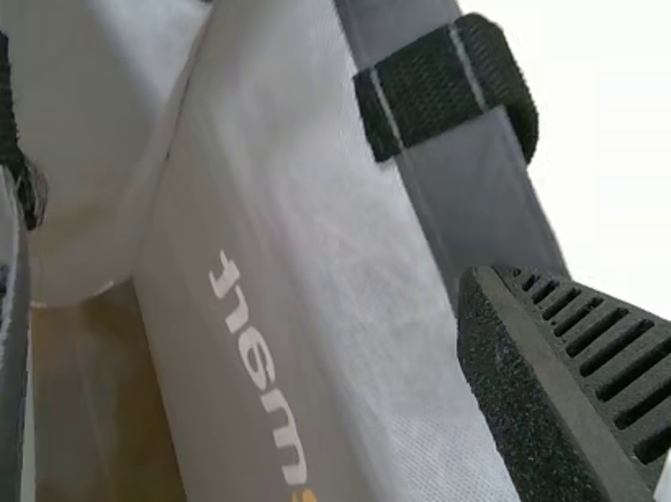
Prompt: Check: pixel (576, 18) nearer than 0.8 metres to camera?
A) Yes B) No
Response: A

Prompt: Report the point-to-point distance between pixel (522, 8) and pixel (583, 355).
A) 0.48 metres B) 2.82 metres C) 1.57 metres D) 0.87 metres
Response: A

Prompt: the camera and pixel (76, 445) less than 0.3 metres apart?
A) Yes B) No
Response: B

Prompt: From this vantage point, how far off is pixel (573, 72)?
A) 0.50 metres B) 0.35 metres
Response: A

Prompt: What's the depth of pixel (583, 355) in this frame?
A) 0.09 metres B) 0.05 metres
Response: A

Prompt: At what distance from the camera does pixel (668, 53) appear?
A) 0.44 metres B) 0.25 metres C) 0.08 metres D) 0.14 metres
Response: A

